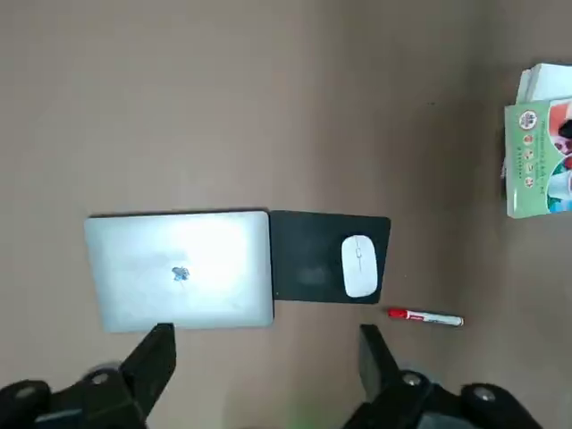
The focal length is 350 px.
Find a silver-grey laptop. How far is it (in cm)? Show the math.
Position in the image: (185, 270)
Edge pixels: (93, 275), (270, 267)
Span in the image = √((270 - 93)² + (275 - 267)²) = 177 px
True span ≈ 30.4 cm
Depth = focal length · true span / span in the image = 350 · 30.4 / 177 = 60.1 cm
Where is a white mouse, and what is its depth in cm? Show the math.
Position in the image: (358, 250)
Edge pixels: (343, 267), (376, 264)
Span in the image = √((376 - 343)² + (267 - 264)²) = 33 px
True span ≈ 5.8 cm
Depth = focal length · true span / span in the image = 350 · 5.8 / 33 = 61.5 cm
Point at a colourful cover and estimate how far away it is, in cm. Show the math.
Position in the image: (539, 154)
Edge pixels: (538, 101), (538, 214)
Span in the image = 214 - 101 = 113 px
True span ≈ 17.6 cm
Depth = focal length · true span / span in the image = 350 · 17.6 / 113 = 54.5 cm
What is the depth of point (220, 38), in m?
0.52
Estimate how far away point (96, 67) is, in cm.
52.1
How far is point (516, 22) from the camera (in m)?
0.53
